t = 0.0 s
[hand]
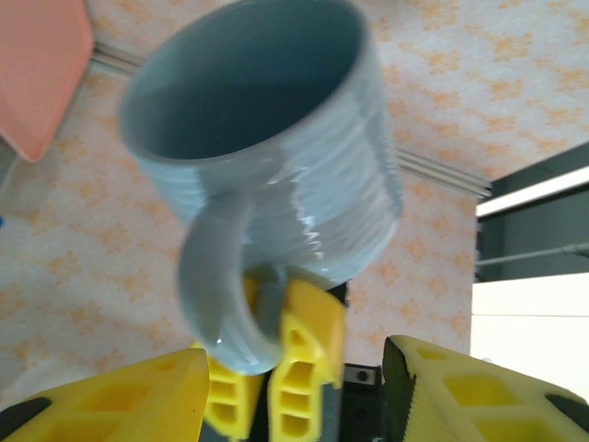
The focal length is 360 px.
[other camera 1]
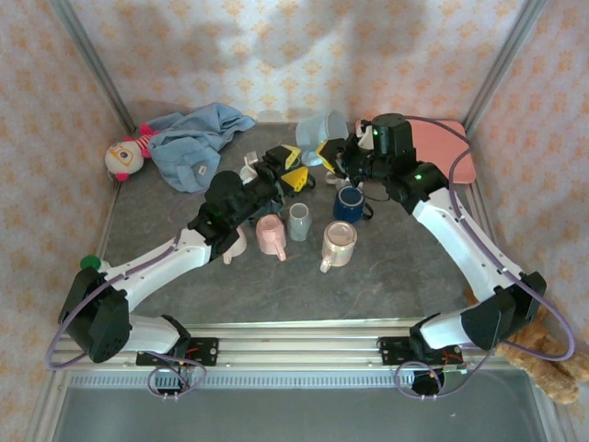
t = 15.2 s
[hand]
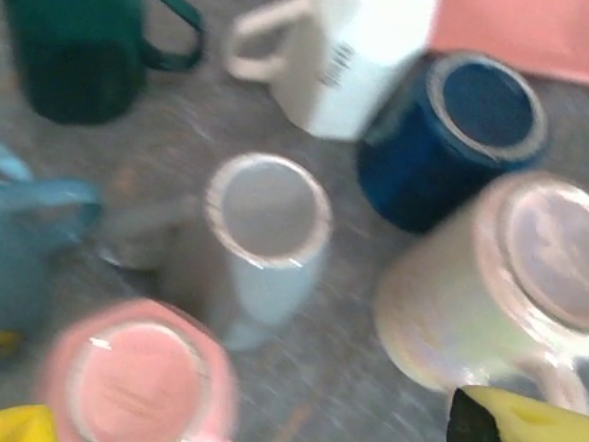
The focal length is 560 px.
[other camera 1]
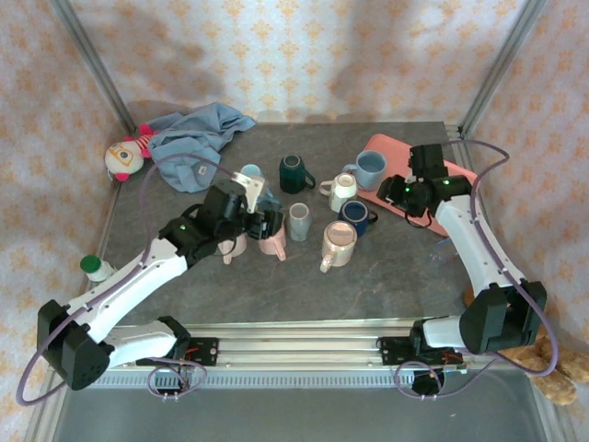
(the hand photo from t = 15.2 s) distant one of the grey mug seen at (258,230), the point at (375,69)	the point at (375,69)
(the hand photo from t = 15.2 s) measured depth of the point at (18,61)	30 cm
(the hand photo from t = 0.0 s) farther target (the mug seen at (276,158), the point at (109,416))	the mug seen at (276,158)
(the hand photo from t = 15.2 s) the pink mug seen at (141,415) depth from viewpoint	18 cm
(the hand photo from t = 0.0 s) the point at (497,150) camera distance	75 cm
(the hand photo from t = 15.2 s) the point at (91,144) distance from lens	33 cm
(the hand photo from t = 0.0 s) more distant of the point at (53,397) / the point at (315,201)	the point at (315,201)
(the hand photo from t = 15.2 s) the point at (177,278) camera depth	27 cm
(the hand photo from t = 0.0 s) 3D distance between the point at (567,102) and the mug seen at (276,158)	70 cm
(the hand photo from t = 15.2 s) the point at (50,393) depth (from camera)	18 cm
